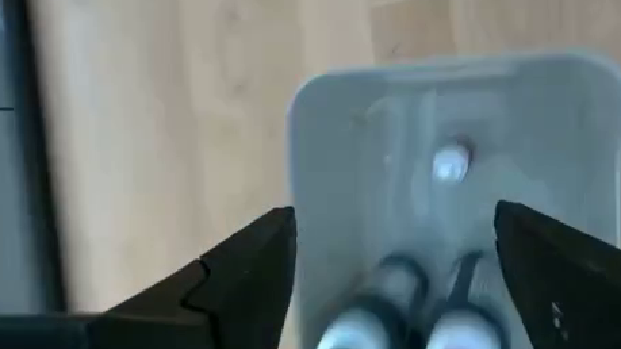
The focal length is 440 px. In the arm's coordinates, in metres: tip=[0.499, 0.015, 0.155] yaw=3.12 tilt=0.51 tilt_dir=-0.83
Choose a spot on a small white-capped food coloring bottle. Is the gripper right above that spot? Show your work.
Small white-capped food coloring bottle: at (452, 165)
Going straight down, the gripper lands at: (464, 177)
Error right in the image ≈ -0.006 m
Error up in the image ≈ 0.006 m
Image right, in the arm's axes = (cos(yaw), sin(yaw)) = (cos(3.12), sin(3.12)) = (-1.000, 0.022)
Image up, in the arm's axes = (-sin(yaw), cos(yaw)) = (-0.022, -1.000)
Move = error right × image right + error up × image up = -0.006 × (-1.000, 0.022) + 0.006 × (-0.022, -1.000) = (0.006, -0.006) m
New position = tip + move = (0.499, 0.015) + (0.006, -0.006) = (0.505, 0.009) m
Distance to move = √(0.006² + (-0.006)²) = 0.008 m
Lined up (within 0.02 m)? 0.008 < 0.02, so yes
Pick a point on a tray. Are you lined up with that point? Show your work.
Tray: at (321, 161)
Going straight down, the gripper lands at: (464, 177)
Error right in the image ≈ -0.067 m
Error up in the image ≈ 0.010 m
Image right, in the arm's axes = (cos(yaw), sin(yaw)) = (cos(3.12), sin(3.12)) = (-1.000, 0.022)
Image up, in the arm's axes = (-sin(yaw), cos(yaw)) = (-0.022, -1.000)
Move = error right × image right + error up × image up = -0.067 × (-1.000, 0.022) + 0.010 × (-0.022, -1.000) = (0.067, -0.011) m
New position = tip + move = (0.499, 0.015) + (0.067, -0.011) = (0.566, 0.004) m
Distance to move = √(0.067² + (-0.011)²) = 0.068 m
Lined up (within 0.02 m)? 0.068 ≥ 0.02, so no
